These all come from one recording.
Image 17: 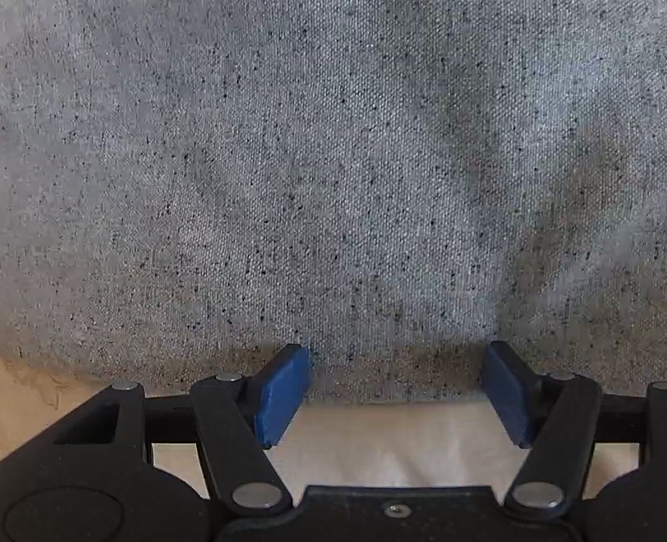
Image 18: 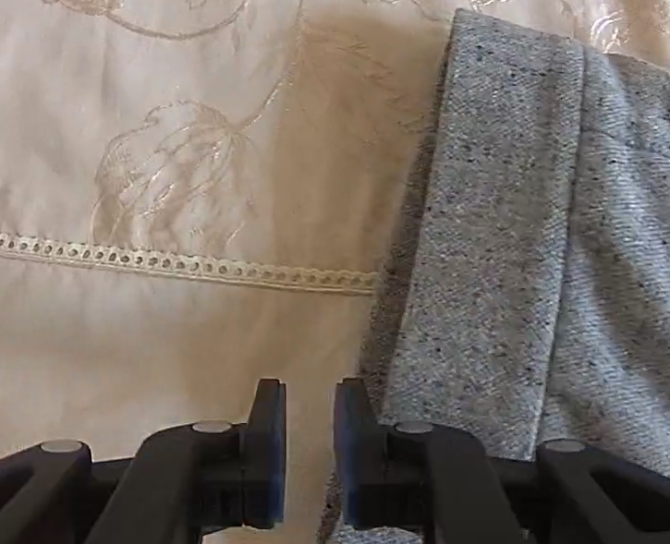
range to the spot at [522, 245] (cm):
16.9
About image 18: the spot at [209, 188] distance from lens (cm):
19.6
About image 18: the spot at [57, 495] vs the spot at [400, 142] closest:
spot at [57, 495]
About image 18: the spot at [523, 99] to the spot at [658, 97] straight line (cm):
4.3
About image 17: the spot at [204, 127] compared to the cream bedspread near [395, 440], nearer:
cream bedspread near [395, 440]
